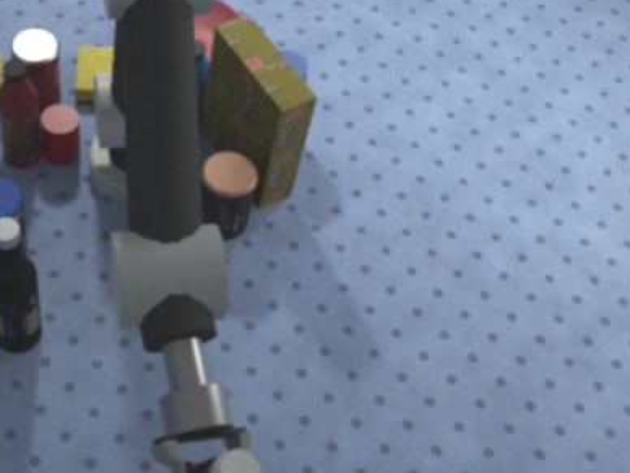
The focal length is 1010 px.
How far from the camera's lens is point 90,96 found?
4.768 ft

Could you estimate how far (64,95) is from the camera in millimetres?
1468

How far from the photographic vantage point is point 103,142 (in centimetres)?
127.7

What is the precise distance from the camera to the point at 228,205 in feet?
4.266

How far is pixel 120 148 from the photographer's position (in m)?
1.329

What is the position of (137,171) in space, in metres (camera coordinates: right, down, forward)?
(-0.178, -0.065, 0.999)

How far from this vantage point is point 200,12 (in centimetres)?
104.3

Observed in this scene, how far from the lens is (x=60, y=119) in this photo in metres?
1.348

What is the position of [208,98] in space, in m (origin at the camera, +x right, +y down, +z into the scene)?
(-0.150, -0.195, 1.409)

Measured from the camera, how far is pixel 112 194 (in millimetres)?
1367

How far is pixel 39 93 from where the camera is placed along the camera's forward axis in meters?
1.386
